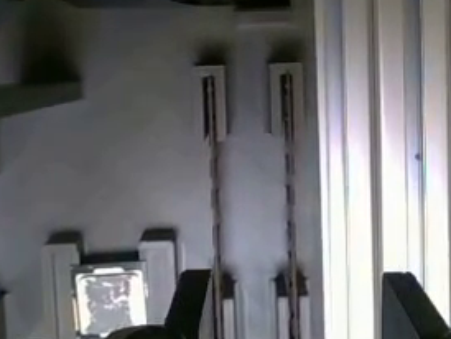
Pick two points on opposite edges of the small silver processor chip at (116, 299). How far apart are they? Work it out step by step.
Real size ≈ 3.5 cm
Endpoints: (74, 301), (144, 299)
Size in pixels = sqrt((144 - 74)^2 + (301 - 299)^2) = 70 px
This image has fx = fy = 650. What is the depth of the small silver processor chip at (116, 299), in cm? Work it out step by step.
Distance = focal length * real size / size in pixels = 650 * 3.5 / 70 = 32.5 cm
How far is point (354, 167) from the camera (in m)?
0.329
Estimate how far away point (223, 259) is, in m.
0.326
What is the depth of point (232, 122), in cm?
32.1
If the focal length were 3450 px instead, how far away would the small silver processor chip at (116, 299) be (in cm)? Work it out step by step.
Distance = focal length * real size / size in pixels = 3450 * 3.5 / 70 = 172.5 cm
